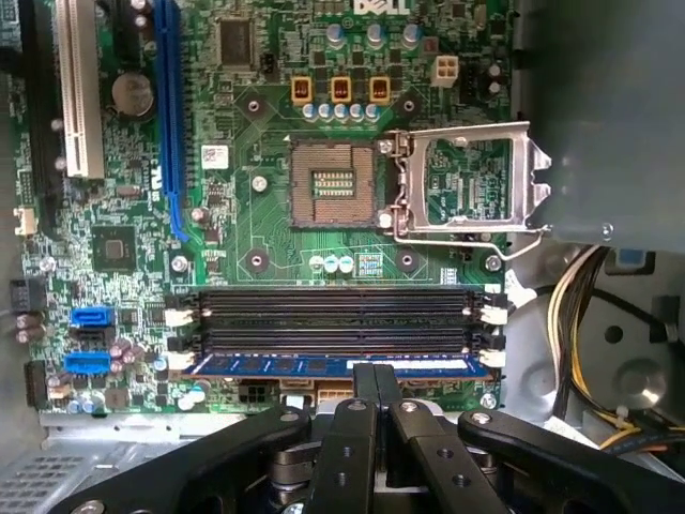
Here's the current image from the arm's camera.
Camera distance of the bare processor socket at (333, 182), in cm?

20.7 centimetres

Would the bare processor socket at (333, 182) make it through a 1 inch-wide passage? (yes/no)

No

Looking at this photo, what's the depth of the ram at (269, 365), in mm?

198 millimetres

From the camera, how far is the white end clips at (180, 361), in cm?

20.0 centimetres

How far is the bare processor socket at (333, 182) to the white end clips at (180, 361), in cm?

11.3 centimetres

